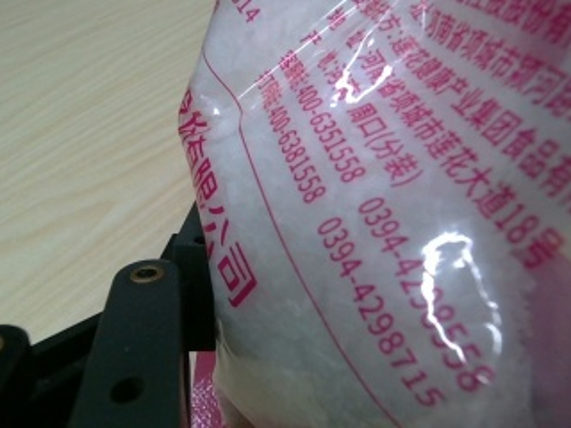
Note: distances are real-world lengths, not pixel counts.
Distance, point 322,168 to point 129,339? Answer in a sentence.
Answer: In the real scene, point 322,168 and point 129,339 are separated by 44 millimetres, point to point.
how far away is point 2,198 from the bag at 402,179
Answer in a sentence.
Answer: Measured point to point, the bag at 402,179 and point 2,198 are 206 millimetres apart.
please estimate depth for the bag at 402,179
Answer in a sentence.
Answer: The bag at 402,179 has a depth from the camera of 66 millimetres.
Guess how far point 115,373 is from the lens. Answer in a sentence.
Answer: Point 115,373 lies at roughly 52 millimetres from the camera.
